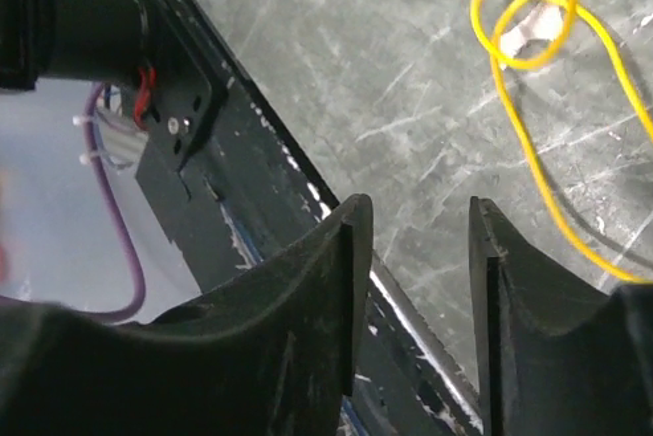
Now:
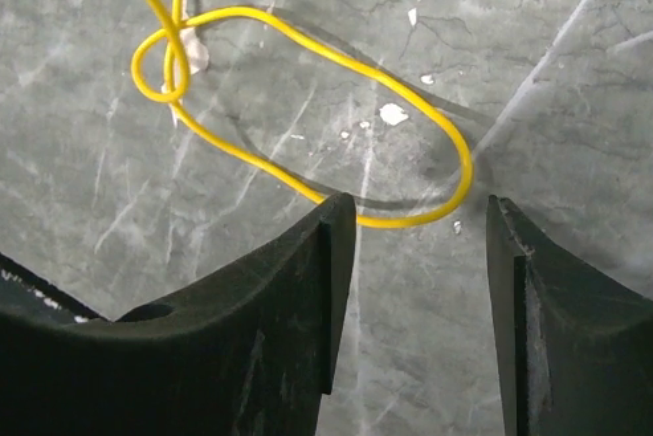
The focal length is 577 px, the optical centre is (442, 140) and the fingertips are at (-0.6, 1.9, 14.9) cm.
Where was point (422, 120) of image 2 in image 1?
out of view
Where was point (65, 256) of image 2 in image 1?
[326, 131]
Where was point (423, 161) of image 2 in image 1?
out of view
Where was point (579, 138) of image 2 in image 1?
out of view
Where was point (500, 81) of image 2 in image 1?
out of view
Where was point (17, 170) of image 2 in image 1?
[321, 44]
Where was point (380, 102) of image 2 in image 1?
out of view
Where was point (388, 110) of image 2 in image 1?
out of view
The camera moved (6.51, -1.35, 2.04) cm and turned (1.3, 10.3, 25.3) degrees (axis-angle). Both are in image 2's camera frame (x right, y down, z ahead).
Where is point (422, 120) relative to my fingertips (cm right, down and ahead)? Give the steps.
Match in image 1: out of view, so can't triangulate
Estimated depth ~ 16.5 cm
Right of the camera = (x - centre x) * depth / focal length = (422 - 442) * 16.5 / 577 = -0.6 cm
Down from the camera = (y - centre y) * depth / focal length = (120 - 140) * 16.5 / 577 = -0.6 cm
From the fingertips = (right, down, depth) - fingertips = (-0.6, -0.6, 16.5) - (-0.6, 1.9, 14.9) = (0.0, -2.5, 1.6) cm
Is that point where the fingertips would close? no
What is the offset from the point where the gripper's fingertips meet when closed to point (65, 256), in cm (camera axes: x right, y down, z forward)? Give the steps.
Match in image 1: (326, 131)
Lens distortion: small
Corrected for the turn = (326, 131) rotated by (-1.3, -10.3, -25.3) degrees = (227, 220)
Disparity in x = 227 - 65 = 162 px
Pixels from centre = 227 - 442 = -215 px
Depth = (focal length * move right - pixels from centre * move ahead) / disparity = (577 * 6.51 - (-215) * 2.04) / 162 = (3756.27 - (-438.6)) / 162 = 4194.87 / 162 = 25.9 cm
Right of the camera ~ -17.1 cm
Down from the camera ~ 5.3 cm
From the fingertips = (right, down, depth) - fingertips = (-17.1, 5.3, 25.9) - (-0.6, 1.9, 14.9) = (-16.5, 3.4, 11.0) cm
Is that point where the fingertips would close? no
